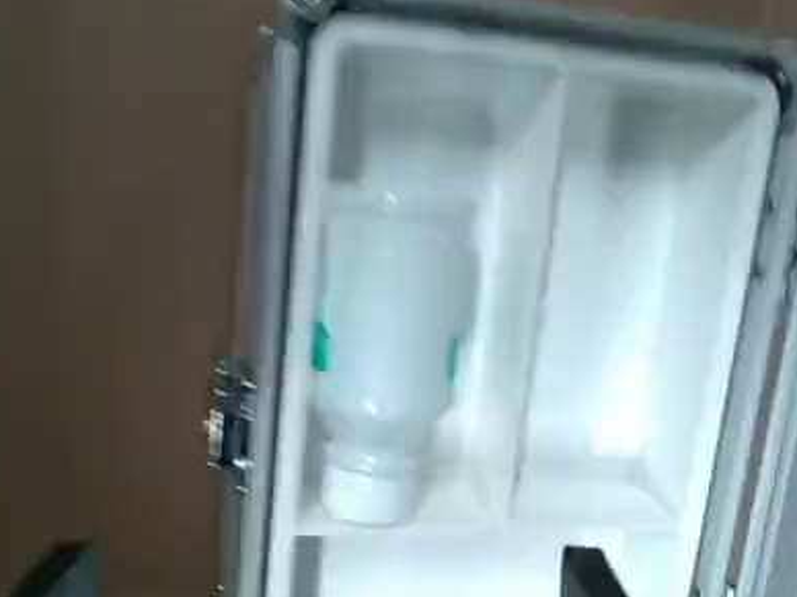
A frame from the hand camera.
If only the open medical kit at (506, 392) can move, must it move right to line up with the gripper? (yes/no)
No
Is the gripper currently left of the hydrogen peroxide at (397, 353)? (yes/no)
Yes
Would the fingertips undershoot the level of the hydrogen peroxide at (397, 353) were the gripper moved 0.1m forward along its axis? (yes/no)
No
